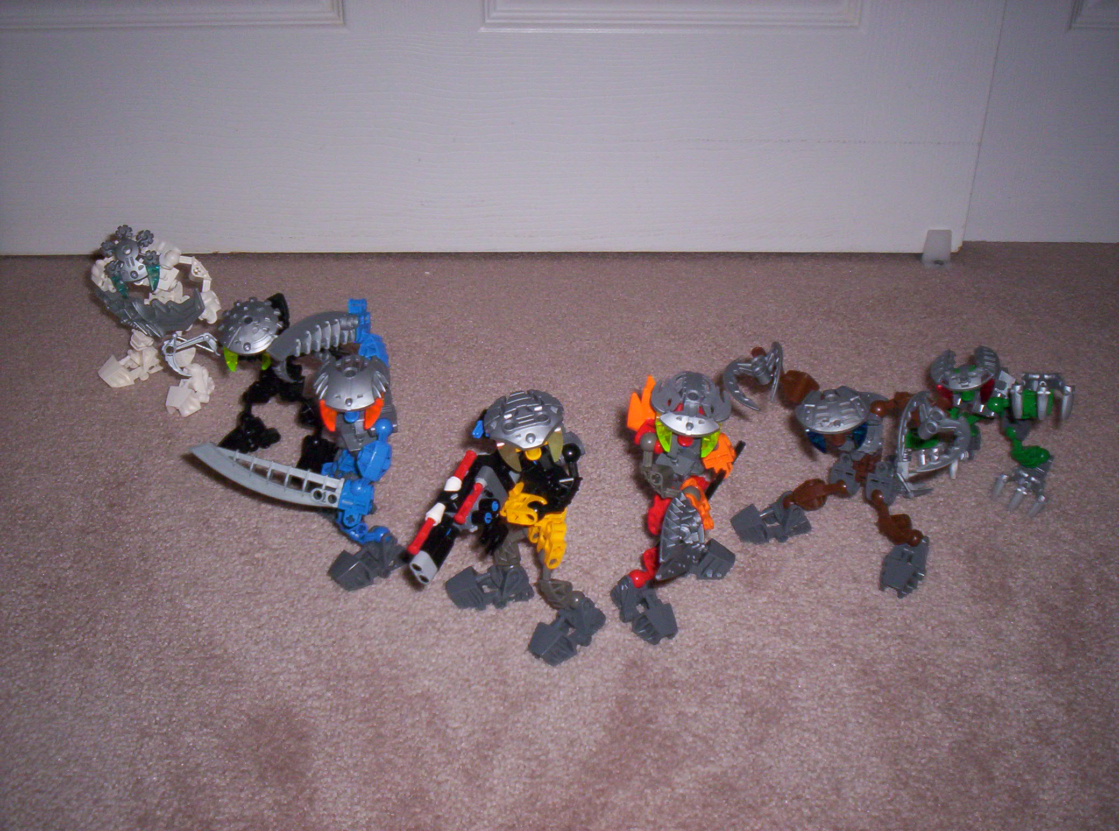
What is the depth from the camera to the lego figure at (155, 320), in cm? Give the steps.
Opposite edges: (166, 243), (168, 410)
Physical size across the view ≈ 12.0 cm
Apparent size = √((168 - 166)² + (410 - 243)²) = 167 px
Focal length ≈ 1190 px
Depth = focal length × physical size / apparent size = 1190 × 12.0 / 167 = 85.5 cm
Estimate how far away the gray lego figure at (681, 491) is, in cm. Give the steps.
Opposite edges: (690, 370), (668, 637)
Physical size across the view ≈ 14.5 cm
Apparent size = √((690 - 668)² + (637 - 370)²) = 268 px
Depth = focal length × physical size / apparent size = 1190 × 14.5 / 268 = 64.4 cm
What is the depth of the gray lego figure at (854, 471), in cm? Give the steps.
Opposite edges: (732, 362), (910, 592)
Physical size across the view ≈ 17.1 cm
Apparent size = √((910 - 732)² + (592 - 362)²) = 291 px
Depth = focal length × physical size / apparent size = 1190 × 17.1 / 291 = 69.9 cm
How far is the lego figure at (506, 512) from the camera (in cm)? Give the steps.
Opposite edges: (539, 390), (539, 658)
Physical size across the view ≈ 14.4 cm
Apparent size = 658 - 390 = 268 px
Depth = focal length × physical size / apparent size = 1190 × 14.4 / 268 = 63.9 cm
